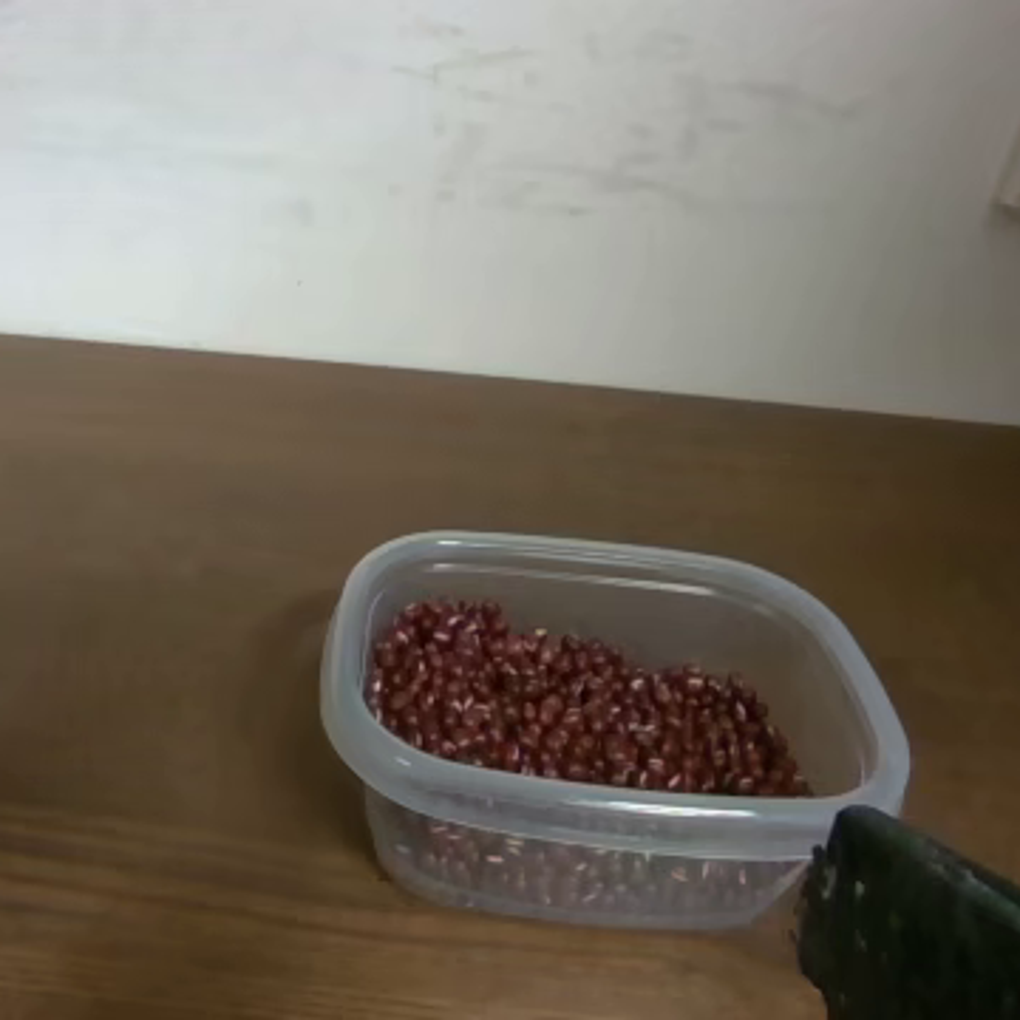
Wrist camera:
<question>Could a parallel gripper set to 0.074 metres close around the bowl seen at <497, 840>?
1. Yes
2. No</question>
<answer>2.</answer>
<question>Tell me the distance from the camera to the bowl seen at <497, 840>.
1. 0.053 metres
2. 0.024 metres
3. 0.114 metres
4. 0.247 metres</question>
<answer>4.</answer>
